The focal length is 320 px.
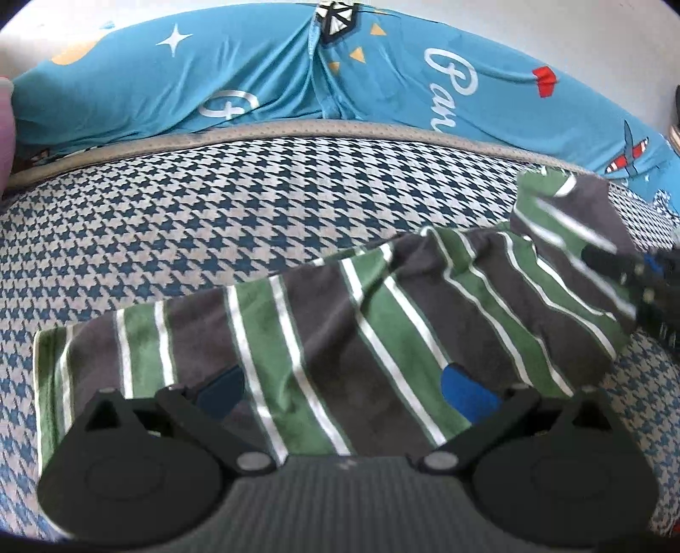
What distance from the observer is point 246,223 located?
0.769ft

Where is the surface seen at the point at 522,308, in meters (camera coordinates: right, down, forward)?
(0.129, 0.010, 0.208)

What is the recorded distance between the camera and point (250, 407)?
15.3 centimetres

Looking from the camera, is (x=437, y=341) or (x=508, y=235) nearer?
(x=437, y=341)

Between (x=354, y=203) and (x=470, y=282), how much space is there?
11.8 cm

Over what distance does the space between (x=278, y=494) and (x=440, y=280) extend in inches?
6.88

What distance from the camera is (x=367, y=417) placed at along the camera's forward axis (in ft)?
0.52

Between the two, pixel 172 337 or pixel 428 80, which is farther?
pixel 428 80

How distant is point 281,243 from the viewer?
0.744ft

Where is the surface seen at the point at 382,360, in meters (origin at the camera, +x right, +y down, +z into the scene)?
(0.020, 0.036, 0.175)

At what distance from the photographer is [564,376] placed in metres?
0.18

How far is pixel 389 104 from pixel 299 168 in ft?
0.54

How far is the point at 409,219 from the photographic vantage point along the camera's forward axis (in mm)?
260

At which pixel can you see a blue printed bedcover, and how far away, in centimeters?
(297, 85), 31.3 centimeters

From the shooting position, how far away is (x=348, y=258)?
204 mm

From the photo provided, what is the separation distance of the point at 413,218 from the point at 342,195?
64mm

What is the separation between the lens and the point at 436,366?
174 millimetres

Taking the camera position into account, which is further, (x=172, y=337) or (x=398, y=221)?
(x=398, y=221)
